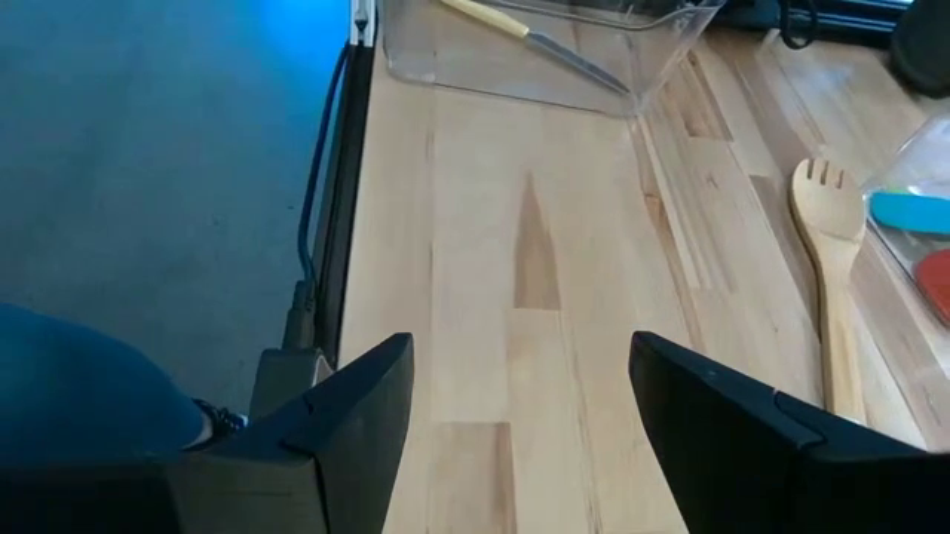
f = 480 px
Prompt: A point one quarter of the way from the labelled wooden handle @ (839, 353) toward the knife @ (591, 73) lies on which side of the labelled wooden handle @ (839, 353), left or right?
Response: left

Prompt: Which direction, left or right, should a viewer glance to move from the knife @ (591, 73) over to the labelled wooden handle @ (839, 353) in this picture?
Response: right

Prompt: Sliding the wooden spoon @ (829, 214) straight sideways out of the frame, which way is the shorter trip, left or right?
Response: right

